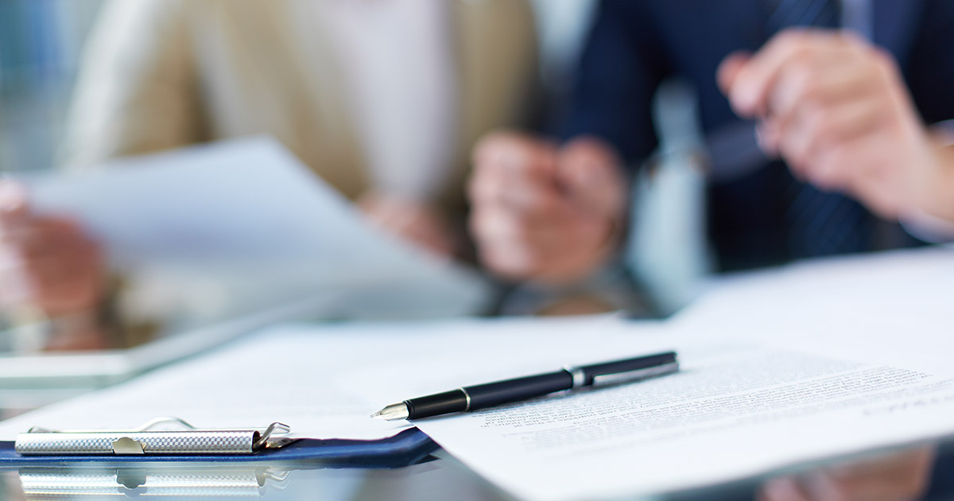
How far away does the black pen sit from the point where this was shot in mm? 270mm.
Give me the range from the camera to the paper held up. Report lengths in mm. 516mm.
Camera-to-surface at (x=938, y=202) range in mm? 543mm.
Which is nearest the camera out of the surface at (x=885, y=134) and the surface at (x=934, y=35)? The surface at (x=885, y=134).
Distance of the surface at (x=950, y=29) from the lens in mm? 674mm.
